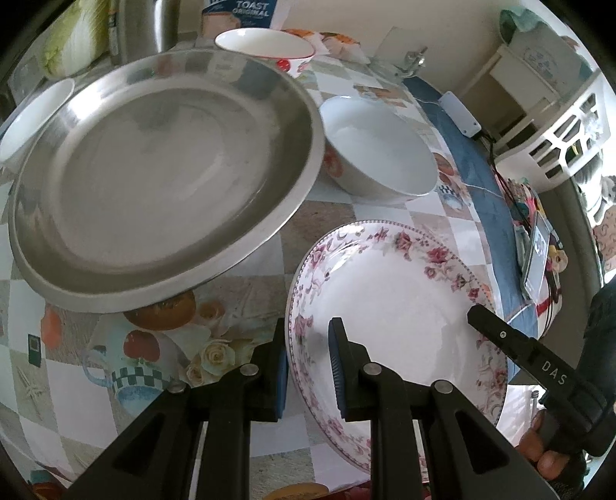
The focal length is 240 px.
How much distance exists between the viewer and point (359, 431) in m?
0.11

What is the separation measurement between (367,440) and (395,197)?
0.16 meters

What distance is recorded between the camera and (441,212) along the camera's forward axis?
0.792ft

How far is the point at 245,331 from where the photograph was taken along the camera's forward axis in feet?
0.47

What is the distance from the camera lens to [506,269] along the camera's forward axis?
268mm

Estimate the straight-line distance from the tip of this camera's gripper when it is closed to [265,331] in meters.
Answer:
0.03

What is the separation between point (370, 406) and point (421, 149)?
0.712ft

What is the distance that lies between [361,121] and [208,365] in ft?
0.78

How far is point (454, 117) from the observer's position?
1.241 ft

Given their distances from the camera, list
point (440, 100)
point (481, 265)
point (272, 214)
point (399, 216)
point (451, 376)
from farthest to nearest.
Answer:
point (440, 100), point (481, 265), point (399, 216), point (451, 376), point (272, 214)

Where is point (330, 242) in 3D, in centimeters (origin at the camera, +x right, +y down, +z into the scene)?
(1.4, -1.3, 14.7)

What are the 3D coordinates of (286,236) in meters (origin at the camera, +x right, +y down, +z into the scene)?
(-0.015, -0.020, 0.171)

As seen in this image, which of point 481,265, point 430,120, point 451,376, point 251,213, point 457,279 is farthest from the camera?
point 430,120

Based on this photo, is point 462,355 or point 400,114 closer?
point 462,355

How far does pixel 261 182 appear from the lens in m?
0.14

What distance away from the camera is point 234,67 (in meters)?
0.15

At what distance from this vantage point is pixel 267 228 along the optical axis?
0.10 meters

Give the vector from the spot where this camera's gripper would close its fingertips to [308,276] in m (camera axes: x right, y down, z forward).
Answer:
(0.001, -0.028, 0.001)

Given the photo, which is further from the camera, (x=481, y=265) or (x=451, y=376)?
(x=481, y=265)

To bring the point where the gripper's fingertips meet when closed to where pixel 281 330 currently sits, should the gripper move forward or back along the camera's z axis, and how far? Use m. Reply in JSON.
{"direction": "back", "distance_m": 0.024}

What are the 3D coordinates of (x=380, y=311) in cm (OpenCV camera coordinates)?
(5.2, 3.4, 15.9)

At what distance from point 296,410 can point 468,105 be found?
2.747ft

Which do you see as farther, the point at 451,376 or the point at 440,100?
the point at 440,100

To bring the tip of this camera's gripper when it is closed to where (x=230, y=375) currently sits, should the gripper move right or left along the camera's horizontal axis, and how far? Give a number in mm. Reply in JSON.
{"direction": "left", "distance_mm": 27}

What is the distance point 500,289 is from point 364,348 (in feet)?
0.94

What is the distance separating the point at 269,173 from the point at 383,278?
110 mm

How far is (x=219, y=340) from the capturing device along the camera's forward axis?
0.443ft
